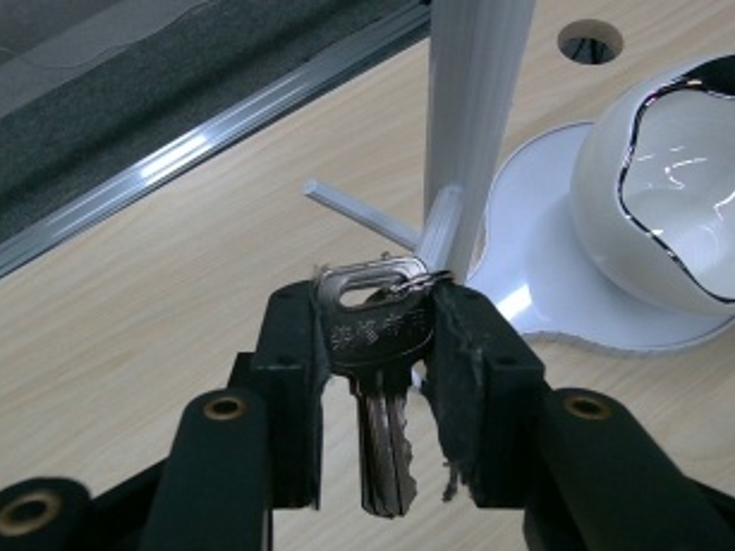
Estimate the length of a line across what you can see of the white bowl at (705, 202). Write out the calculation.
Physical span ~ 12.1 cm
Edges: (705, 63), (705, 312)
Span in pixels = 312 - 63 = 249 px
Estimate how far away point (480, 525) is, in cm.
28.9
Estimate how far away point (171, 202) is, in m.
0.405
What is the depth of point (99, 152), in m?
1.267
